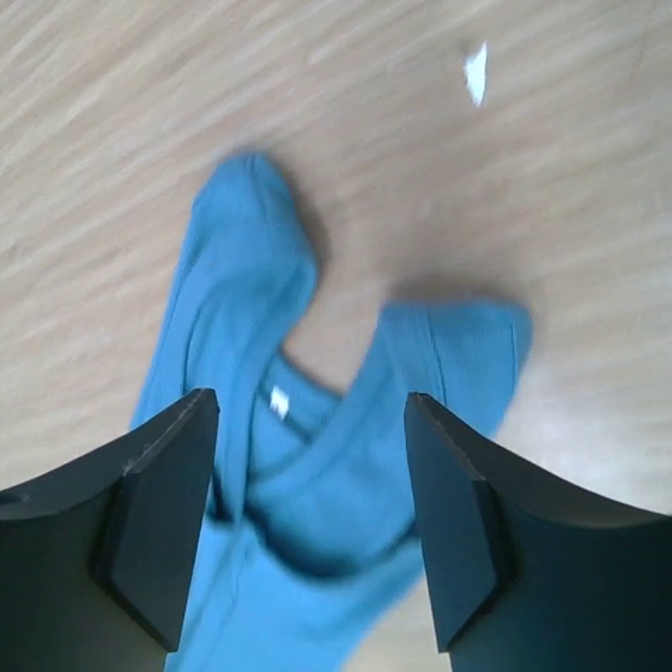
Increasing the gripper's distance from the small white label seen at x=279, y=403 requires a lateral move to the right.
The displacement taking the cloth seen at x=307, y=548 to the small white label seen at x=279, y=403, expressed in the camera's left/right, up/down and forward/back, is 1 cm to the left, 8 cm up and 0 cm back.
